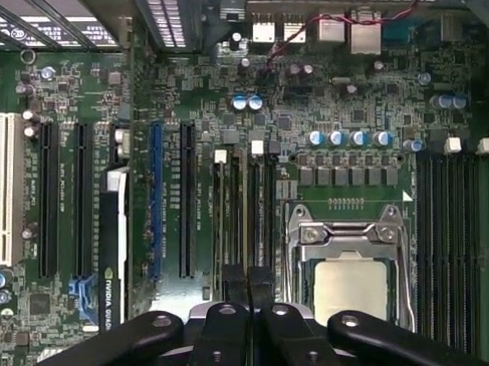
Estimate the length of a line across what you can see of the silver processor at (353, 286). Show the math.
Physical size ~ 4.4 cm
Edges: (313, 289), (387, 285)
Apparent size = sqrt((387 - 313)**2 + (289 - 285)**2) = 74 px
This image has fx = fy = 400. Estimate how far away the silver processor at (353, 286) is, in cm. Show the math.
Distance from the camera = focal length * physical size / apparent size = 400 * 4.4 / 74 = 23.8 cm
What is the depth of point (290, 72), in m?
0.231
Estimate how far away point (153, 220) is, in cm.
22.1
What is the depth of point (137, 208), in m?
0.174
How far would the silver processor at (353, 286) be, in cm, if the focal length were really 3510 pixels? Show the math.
Distance from the camera = focal length * physical size / apparent size = 3510 * 4.4 / 74 = 208.7 cm
